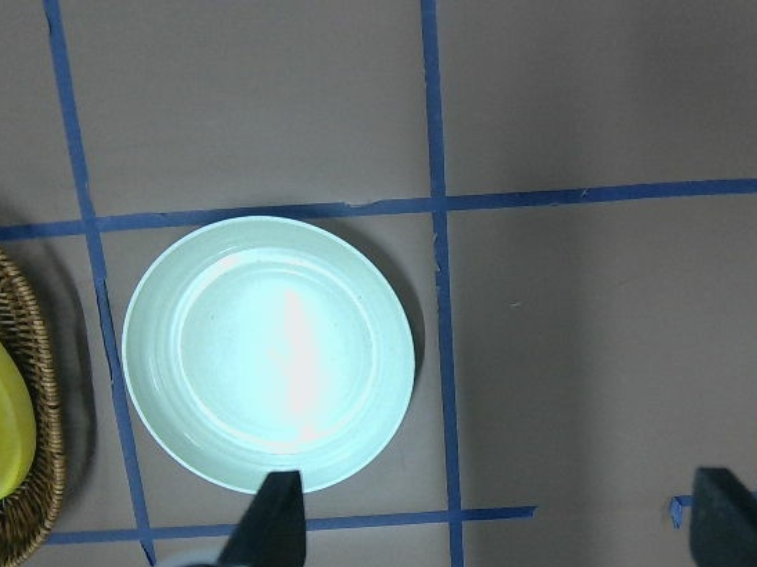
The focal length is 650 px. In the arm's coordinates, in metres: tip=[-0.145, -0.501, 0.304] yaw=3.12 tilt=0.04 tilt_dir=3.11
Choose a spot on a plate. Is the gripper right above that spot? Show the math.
Plate: pixel (267, 346)
Spot straight below the gripper: (459, 296)
Error right in the picture ≈ -0.136 m
Error up in the picture ≈ -0.032 m
Picture right, in the arm's axes = (cos(yaw), sin(yaw)) = (cos(3.12), sin(3.12)) = (-1.000, 0.022)
Picture up, in the arm's axes = (-sin(yaw), cos(yaw)) = (-0.022, -1.000)
Move = error right * picture right + error up * picture up = -0.136 * (-1.000, 0.022) + (-0.032) * (-0.022, -1.000) = (0.137, 0.029) m
Target = tip + move = (-0.145, -0.501) + (0.137, 0.029) = (-0.008, -0.472) m
Length of the move = sqrt(0.137^2 + 0.029^2) = 0.140 m
Lined up (within 0.02 m)? 0.140 >= 0.02, so no
